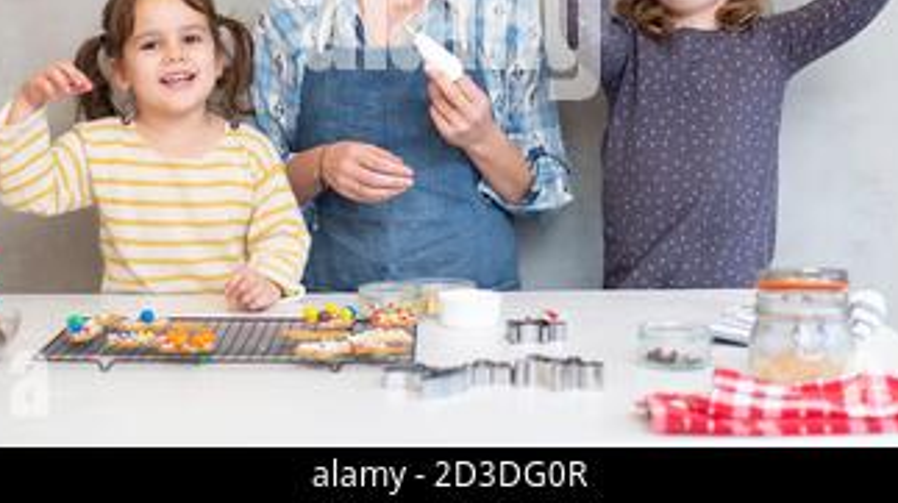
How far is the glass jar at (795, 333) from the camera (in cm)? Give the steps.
Edges: (803, 269), (803, 382)
Actual span across the view ≈ 11.3 cm
Span in pixels = 382 − 269 = 113 px
Focal length ≈ 1780 px
Distance from the camera = focal length × actual span ÷ span in pixels = 1780 × 11.3 ÷ 113 = 178.0 cm
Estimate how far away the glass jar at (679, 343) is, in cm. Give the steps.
Edges: (638, 345), (712, 345)
Actual span across the view ≈ 7.8 cm
Span in pixels = 712 − 638 = 74 px
Distance from the camera = focal length × actual span ÷ span in pixels = 1780 × 7.8 ÷ 74 = 187.6 cm
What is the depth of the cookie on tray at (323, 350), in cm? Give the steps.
Edges: (293, 352), (351, 350)
Actual span across the view ≈ 6.1 cm
Span in pixels = √((351 − 293)² + (352 − 350)²) = 58 px
Distance from the camera = focal length × actual span ÷ span in pixels = 1780 × 6.1 ÷ 58 = 187.2 cm
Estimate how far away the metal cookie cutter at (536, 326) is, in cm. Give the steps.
Edges: (505, 329), (567, 327)
Actual span across the view ≈ 6.9 cm
Span in pixels = √((567 − 505)² + (329 − 327)²) = 62 px
Distance from the camera = focal length × actual span ÷ span in pixels = 1780 × 6.9 ÷ 62 = 198.1 cm
